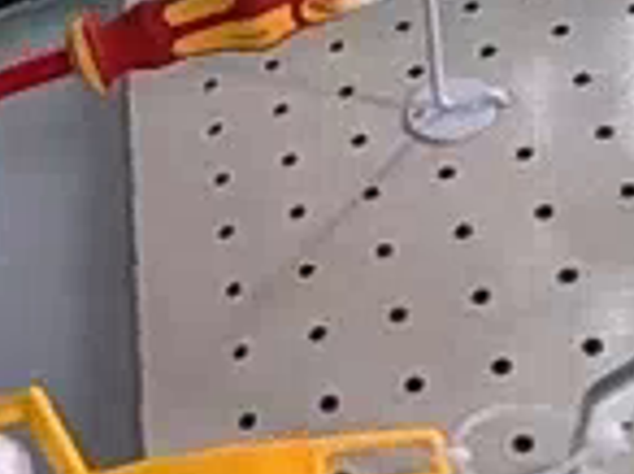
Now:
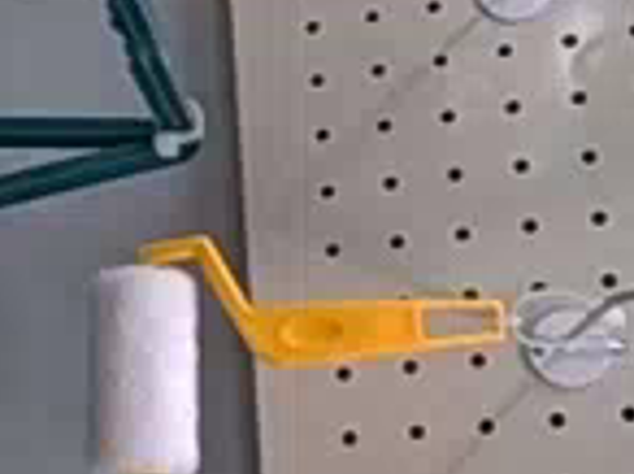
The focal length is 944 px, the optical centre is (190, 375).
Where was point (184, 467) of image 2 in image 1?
out of view
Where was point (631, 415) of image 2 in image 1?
out of view
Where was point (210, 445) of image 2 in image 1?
out of view
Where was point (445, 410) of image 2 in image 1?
out of view
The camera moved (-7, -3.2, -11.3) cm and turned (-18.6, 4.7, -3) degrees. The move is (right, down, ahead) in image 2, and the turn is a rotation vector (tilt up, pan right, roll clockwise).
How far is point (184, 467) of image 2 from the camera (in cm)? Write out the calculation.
In image 1: out of view, so can't triangulate
Depth ≈ 34.7 cm
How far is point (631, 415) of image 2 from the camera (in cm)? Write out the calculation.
In image 1: out of view, so can't triangulate
Depth ≈ 39.0 cm
